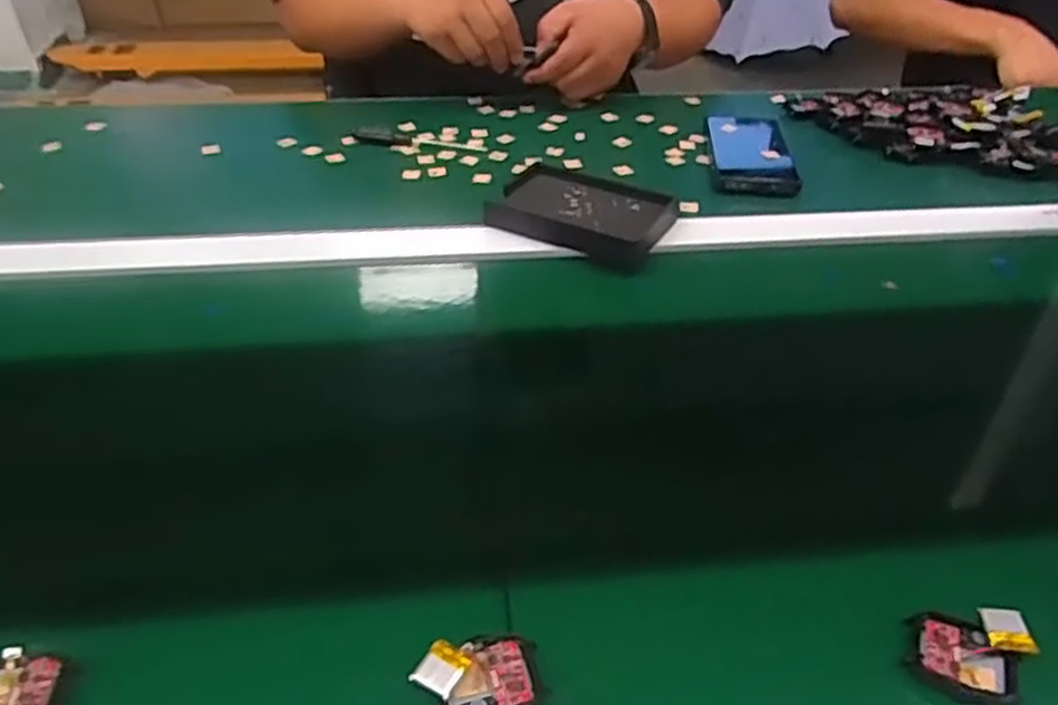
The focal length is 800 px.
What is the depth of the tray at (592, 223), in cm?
66.1
